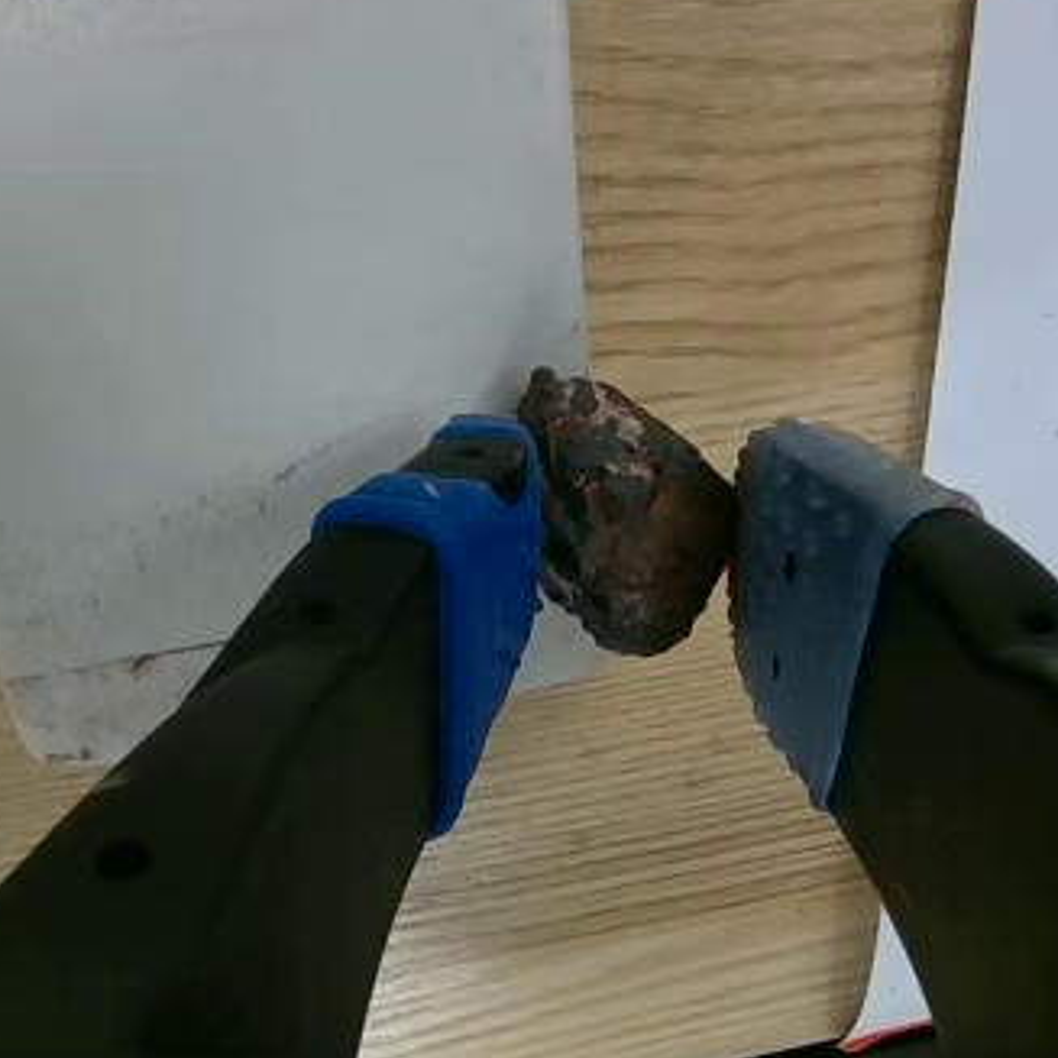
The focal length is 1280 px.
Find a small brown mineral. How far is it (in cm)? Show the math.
Pixel: (616, 529)
Edges: (617, 391), (656, 653)
Size in the image = sqrt((656 - 617)^2 + (653 - 391)^2) = 265 px
True size: about 2.9 cm
Distance from the camera = focal length * true size / size in the image = 1280 * 2.9 / 265 = 14.0 cm
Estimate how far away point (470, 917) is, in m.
0.170
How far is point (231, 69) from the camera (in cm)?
9.9
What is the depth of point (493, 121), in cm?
10.5
